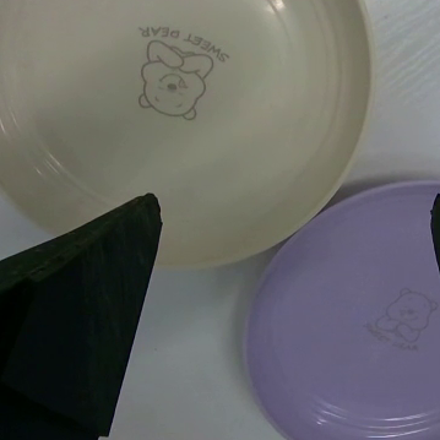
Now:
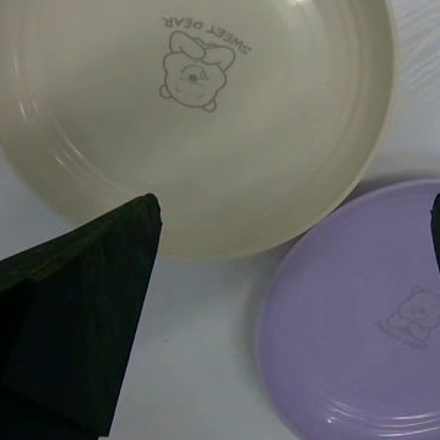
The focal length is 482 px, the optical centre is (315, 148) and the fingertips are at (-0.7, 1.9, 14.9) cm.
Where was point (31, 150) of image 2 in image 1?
[11, 163]
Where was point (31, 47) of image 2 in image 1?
[8, 61]
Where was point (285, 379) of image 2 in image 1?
[274, 383]
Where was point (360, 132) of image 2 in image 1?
[341, 136]
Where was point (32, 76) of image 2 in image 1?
[10, 91]
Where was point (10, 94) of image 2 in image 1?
out of view
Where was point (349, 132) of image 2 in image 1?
[331, 137]
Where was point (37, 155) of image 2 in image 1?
[17, 168]
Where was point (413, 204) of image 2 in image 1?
[399, 205]
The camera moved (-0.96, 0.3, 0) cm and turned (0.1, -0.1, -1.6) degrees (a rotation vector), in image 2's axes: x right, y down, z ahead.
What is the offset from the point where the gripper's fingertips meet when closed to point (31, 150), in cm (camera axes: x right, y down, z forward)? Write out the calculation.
Same point in image 1: (11, 163)
Lens distortion: small
With the camera's turn undone = (11, 163) rotated by (-0.1, 0.1, 1.6) degrees = (12, 155)
Parallax in x = 12 − 31 = -19 px
Pixels from centre = 12 − 315 = -303 px
Depth = (focal length × move right − pixels from centre × move ahead) / parallax = (482 × (-0.96) − (-303) × 0) / (-19) = (-462.72 − 0) / (-19) = -462.72 / (-19) = 24.4 cm
Right of the camera ≈ -14.6 cm
Down from the camera ≈ 0.1 cm
Offset = (right, down, depth) − fingertips = (-14.6, 0.1, 24.4) − (-0.7, 1.9, 14.9) = (-13.9, -1.8, 9.5) cm
Would closing now pinch that exact spot? no
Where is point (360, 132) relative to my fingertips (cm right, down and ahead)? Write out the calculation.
Same point in image 1: (341, 136)
Lens distortion: small
With the camera's turn undone = (341, 136) rotated by (-0.1, 0.1, 1.6) degrees = (342, 138)
Parallax in x = 342 − 360 = -18 px
Pixels from centre = 342 − 315 = 27 px
Depth = (focal length × move right − pixels from centre × move ahead) / parallax = (482 × (-0.96) − 27 × 0) / (-18) = (-462.72 − 0) / (-18) = -462.72 / (-18) = 25.7 cm
Right of the camera = (x − centre x) × depth / focal length = (360 − 315) × 25.7 / 482 = 2.4 cm
Down from the camera = (y − centre y) × depth / focal length = (132 − 148) × 25.7 / 482 = -0.9 cm
Offset = (right, down, depth) − fingertips = (2.4, -0.9, 25.7) − (-0.7, 1.9, 14.9) = (3.1, -2.8, 10.8) cm
Would closing now pinch that exact spot? no
